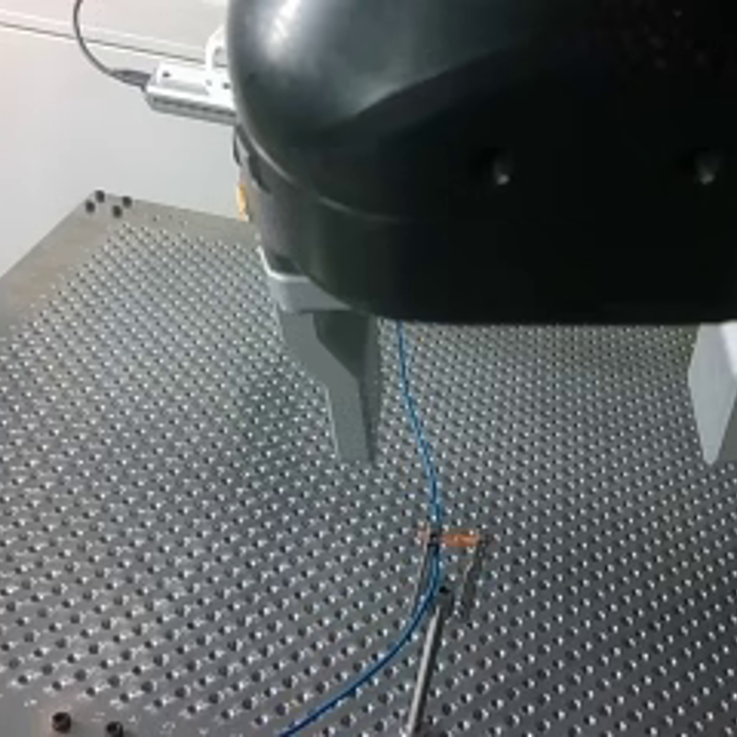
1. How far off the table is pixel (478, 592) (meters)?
0.000
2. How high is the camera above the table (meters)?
0.488
